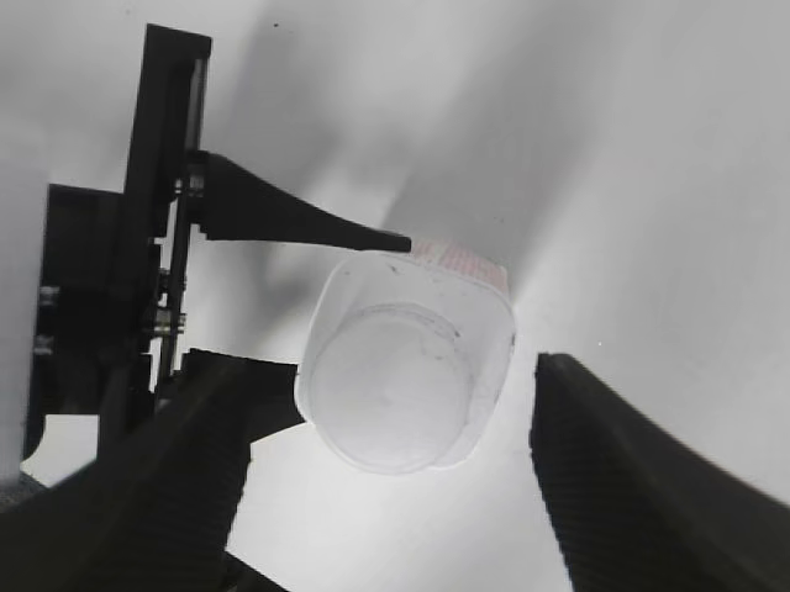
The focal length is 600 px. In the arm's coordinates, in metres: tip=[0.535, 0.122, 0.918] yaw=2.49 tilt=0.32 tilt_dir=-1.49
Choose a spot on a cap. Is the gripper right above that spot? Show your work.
Cap: pixel (389, 389)
Spot straight below the gripper: (413, 358)
Error right in the picture ≈ -0.005 m
Error up in the picture ≈ -0.008 m
Picture right, in the arm's axes = (cos(yaw), sin(yaw)) = (cos(2.49), sin(2.49)) = (-0.795, 0.606)
Picture up, in the arm's axes = (-sin(yaw), cos(yaw)) = (-0.606, -0.795)
Move = error right × picture right + error up × picture up = -0.005 × (-0.795, 0.606) + (-0.008) × (-0.606, -0.795) = (0.009, 0.003) m
Target = tip + move = (0.535, 0.122) + (0.009, 0.003) = (0.544, 0.125) m
Length of the move = √(0.009² + 0.003²) = 0.009 m
Lined up (within 0.02 m)? 0.009 < 0.02, so yes
